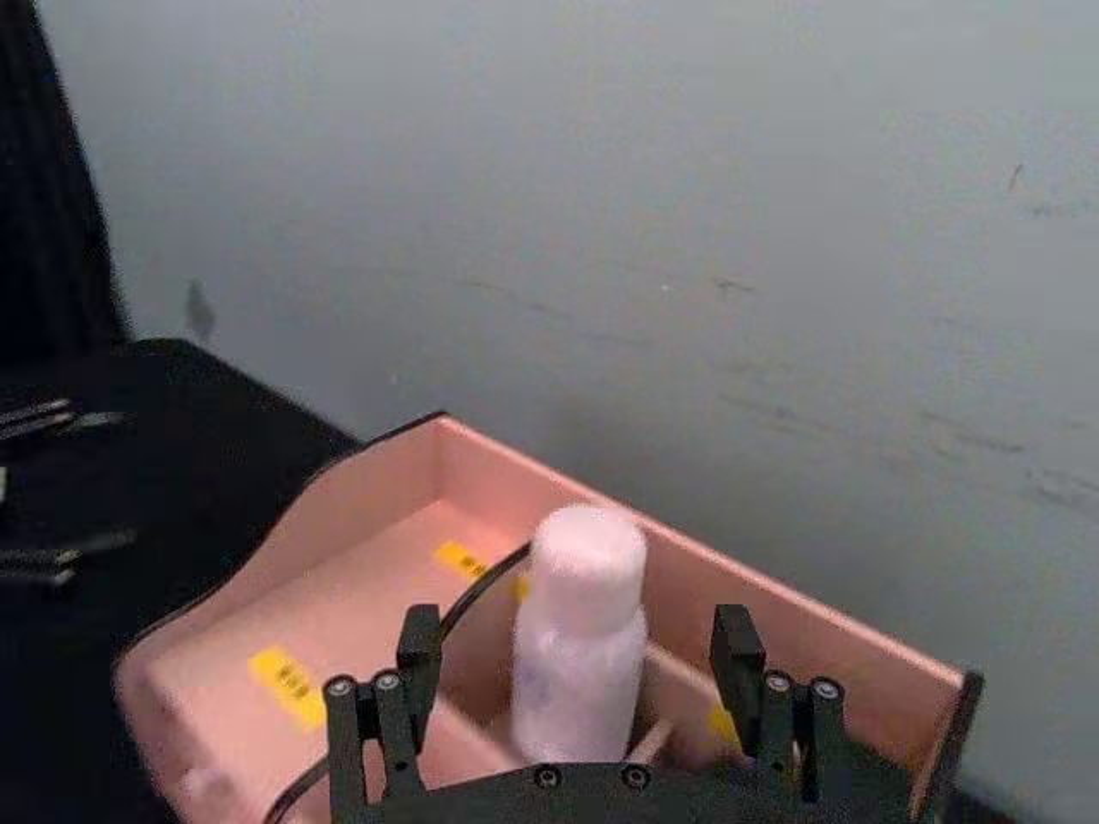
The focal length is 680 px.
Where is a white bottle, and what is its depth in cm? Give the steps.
Pixel: (581, 630)
Endpoints: (516, 632), (646, 636)
Apparent size = sqrt((646 - 516)^2 + (636 - 632)^2) = 130 px
Physical size: about 4.3 cm
Depth = focal length * physical size / apparent size = 680 * 4.3 / 130 = 22.5 cm
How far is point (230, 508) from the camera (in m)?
0.525
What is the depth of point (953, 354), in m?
0.286
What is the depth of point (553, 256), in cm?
40.6
